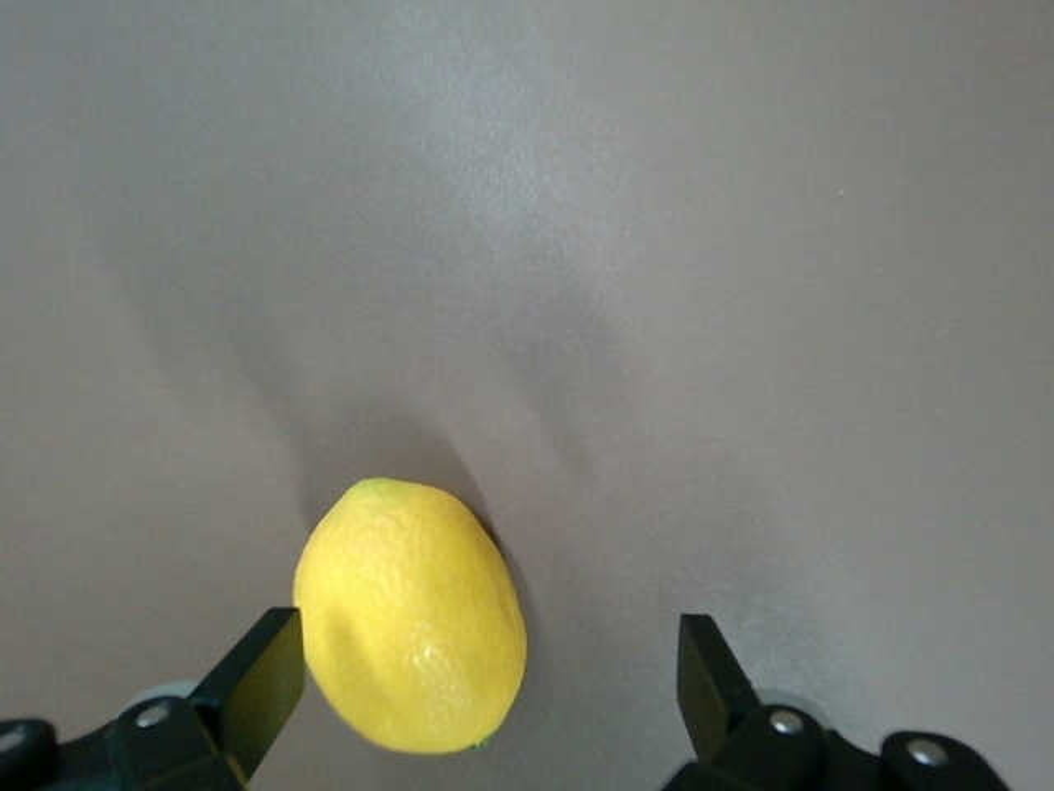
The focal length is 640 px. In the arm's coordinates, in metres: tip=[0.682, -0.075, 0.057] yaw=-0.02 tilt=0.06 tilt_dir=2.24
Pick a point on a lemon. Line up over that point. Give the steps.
Lemon: at (412, 615)
Spot straight below the gripper: (500, 612)
Gap right in the image: about -0.022 m
Gap up in the image: about 0.006 m
Image right, in the arm's axes = (cos(yaw), sin(yaw)) = (cos(-0.02), sin(-0.02)) = (1.000, -0.020)
Image up, in the arm's axes = (-sin(yaw), cos(yaw)) = (0.020, 1.000)
Move = gap right * image right + gap up * image up = -0.022 * (1.000, -0.020) + 0.006 * (0.020, 1.000) = (-0.022, 0.006) m
Goal = tip + move = (0.682, -0.075) + (-0.022, 0.006) = (0.660, -0.069) m
Distance to move = sqrt((-0.022)^2 + 0.006^2) = 0.023 m
Lined up before the move (within 0.02 m)? 0.023 >= 0.02, so no
